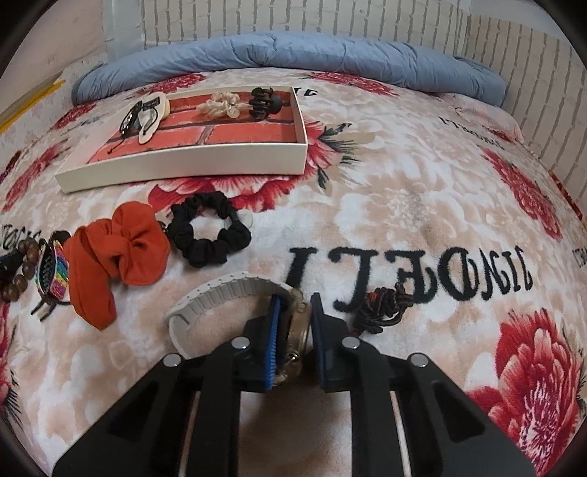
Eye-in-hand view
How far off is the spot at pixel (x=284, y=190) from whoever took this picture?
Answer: 0.203 metres.
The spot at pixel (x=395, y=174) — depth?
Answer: 0.231 metres.
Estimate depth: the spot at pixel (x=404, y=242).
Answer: 0.170 metres.
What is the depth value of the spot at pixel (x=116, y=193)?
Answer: 0.189 metres.
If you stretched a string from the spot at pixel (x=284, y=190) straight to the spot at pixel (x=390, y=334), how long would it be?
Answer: 0.148 metres.
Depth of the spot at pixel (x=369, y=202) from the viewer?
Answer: 0.200 metres.
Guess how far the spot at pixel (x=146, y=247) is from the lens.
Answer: 0.124 metres.
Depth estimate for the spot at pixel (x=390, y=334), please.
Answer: 0.122 metres.
